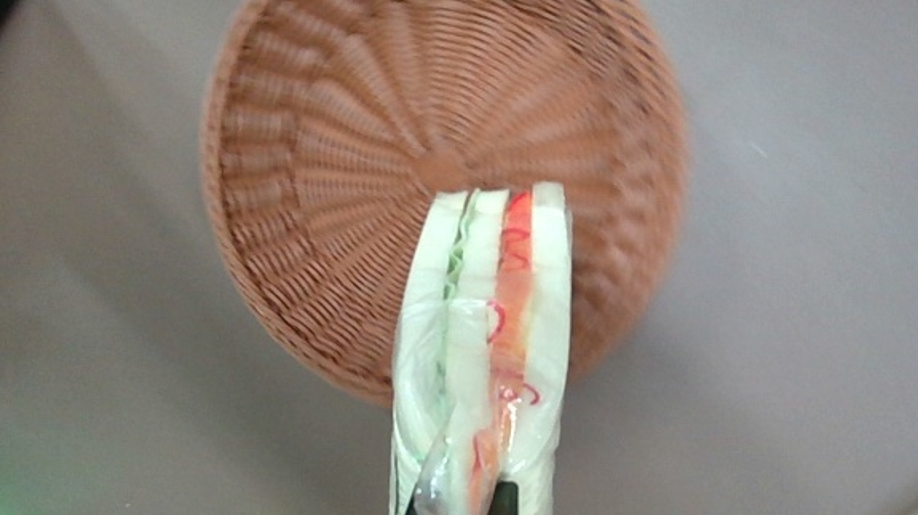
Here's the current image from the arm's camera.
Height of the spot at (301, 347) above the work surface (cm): 5.4
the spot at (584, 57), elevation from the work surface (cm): 1.6
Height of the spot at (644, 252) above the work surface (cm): 4.7
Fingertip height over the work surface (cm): 26.4
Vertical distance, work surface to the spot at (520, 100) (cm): 1.6
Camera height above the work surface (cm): 40.9
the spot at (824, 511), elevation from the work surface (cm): 0.0
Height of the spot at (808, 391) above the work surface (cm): 0.0
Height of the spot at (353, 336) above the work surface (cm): 2.9
